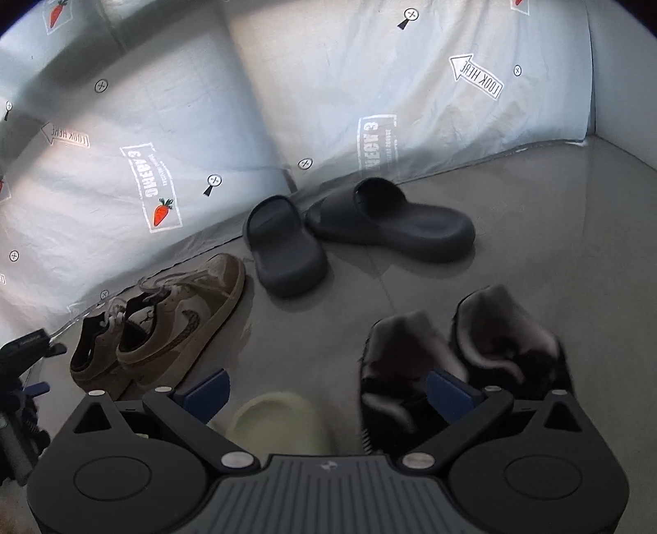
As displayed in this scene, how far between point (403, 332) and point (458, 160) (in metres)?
0.49

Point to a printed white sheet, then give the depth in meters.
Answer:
(328, 102), 0.472 meters

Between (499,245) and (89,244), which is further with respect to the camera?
(89,244)

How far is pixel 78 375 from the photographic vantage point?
0.31 meters

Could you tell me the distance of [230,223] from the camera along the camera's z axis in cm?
59.8

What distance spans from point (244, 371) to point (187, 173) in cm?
40.8

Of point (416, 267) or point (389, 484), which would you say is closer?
point (389, 484)

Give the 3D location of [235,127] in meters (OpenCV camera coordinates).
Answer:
(-0.169, -0.302, 0.469)

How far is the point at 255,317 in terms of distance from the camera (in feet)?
1.32

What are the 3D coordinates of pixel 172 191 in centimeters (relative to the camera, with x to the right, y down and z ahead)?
(-31.8, -21.6, 53.9)

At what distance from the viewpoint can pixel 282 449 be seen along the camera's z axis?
0.23m

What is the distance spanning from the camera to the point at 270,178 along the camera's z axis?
55.7 cm

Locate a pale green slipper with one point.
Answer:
[279, 418]

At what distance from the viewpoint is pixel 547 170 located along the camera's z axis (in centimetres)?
45.7

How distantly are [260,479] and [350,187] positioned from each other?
40.9 centimetres

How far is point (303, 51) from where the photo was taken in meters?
0.39

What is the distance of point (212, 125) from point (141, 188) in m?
0.21

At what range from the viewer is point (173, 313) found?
0.34 meters

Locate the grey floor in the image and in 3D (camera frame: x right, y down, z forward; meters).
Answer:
[534,226], at (0.297, -0.105, 0.371)

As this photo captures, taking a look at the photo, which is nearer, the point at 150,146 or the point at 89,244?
the point at 150,146
